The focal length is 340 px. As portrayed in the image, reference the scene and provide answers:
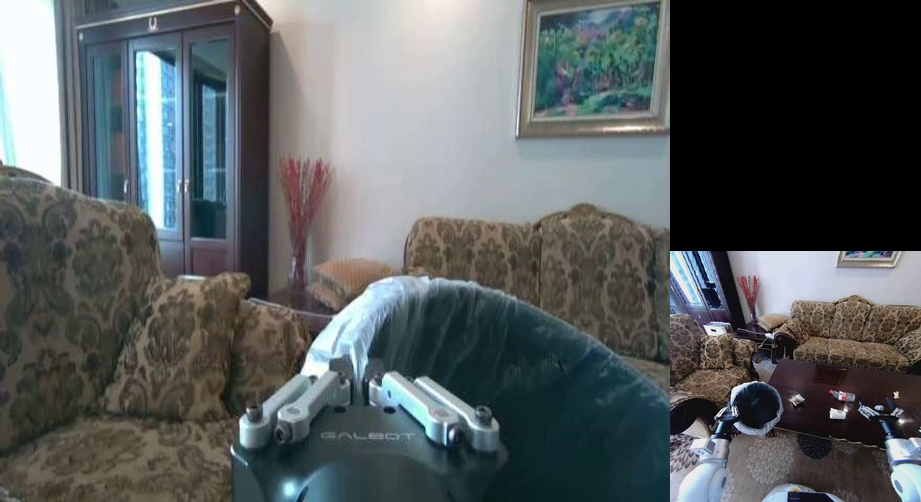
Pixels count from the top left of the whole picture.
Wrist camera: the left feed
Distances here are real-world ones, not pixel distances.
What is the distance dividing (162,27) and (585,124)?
2.896 metres

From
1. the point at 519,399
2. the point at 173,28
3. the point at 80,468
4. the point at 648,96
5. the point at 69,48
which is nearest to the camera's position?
the point at 519,399

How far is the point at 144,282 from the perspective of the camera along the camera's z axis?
1.311 metres

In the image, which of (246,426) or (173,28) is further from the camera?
(173,28)

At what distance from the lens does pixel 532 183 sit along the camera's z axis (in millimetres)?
2164

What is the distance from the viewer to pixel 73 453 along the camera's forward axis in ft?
2.845

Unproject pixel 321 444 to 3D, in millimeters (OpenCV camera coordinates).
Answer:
(-6, 52, 122)

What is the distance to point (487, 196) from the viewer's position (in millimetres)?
2244

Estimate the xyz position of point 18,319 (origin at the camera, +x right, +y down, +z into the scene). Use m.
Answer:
(-0.884, 0.143, 0.929)

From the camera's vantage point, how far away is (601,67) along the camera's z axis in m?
2.018

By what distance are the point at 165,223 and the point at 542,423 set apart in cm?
275.3

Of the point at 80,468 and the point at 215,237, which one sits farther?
the point at 215,237

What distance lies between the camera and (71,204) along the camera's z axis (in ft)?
3.699

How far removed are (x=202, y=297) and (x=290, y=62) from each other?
191.7 centimetres

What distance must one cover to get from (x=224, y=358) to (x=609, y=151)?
7.617ft

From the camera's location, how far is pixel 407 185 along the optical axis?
2.396m

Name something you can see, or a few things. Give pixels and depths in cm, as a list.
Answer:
- bin (545, 388): 25.5 cm

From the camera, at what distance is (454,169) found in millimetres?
2299
